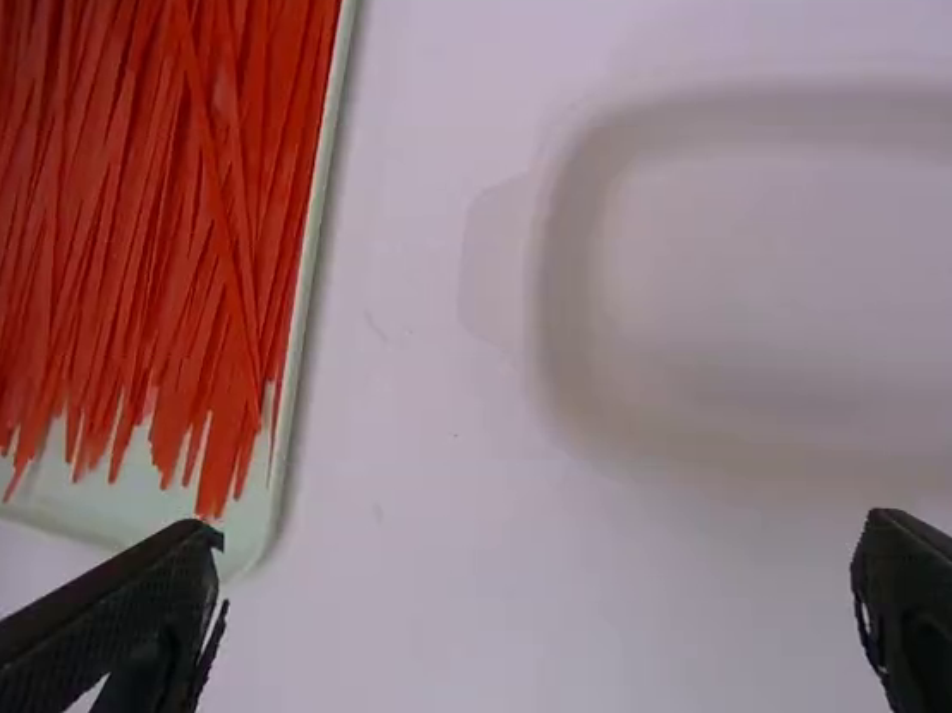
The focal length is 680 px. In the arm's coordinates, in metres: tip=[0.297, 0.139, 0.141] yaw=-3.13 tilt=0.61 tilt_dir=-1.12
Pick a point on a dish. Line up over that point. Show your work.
Dish: pixel (806, 284)
Going straight down, the gripper lands at: (667, 438)
Error right in the image ≈ 0.053 m
Error up in the image ≈ 0.058 m
Image right, in the arm's axes = (cos(yaw), sin(yaw)) = (cos(-3.13), sin(-3.13)) = (-1.000, -0.012)
Image up, in the arm's axes = (-sin(yaw), cos(yaw)) = (0.012, -1.000)
Move = error right · image right + error up · image up = 0.053 · (-1.000, -0.012) + 0.058 · (0.012, -1.000) = (-0.052, -0.059) m
Goal = tip + move = (0.297, 0.139) + (-0.052, -0.059) = (0.245, 0.080) m
Length of the move = √((-0.052)² + (-0.059)²) = 0.079 m
Lined up before the move (within 0.02 m)? 0.079 ≥ 0.02, so no
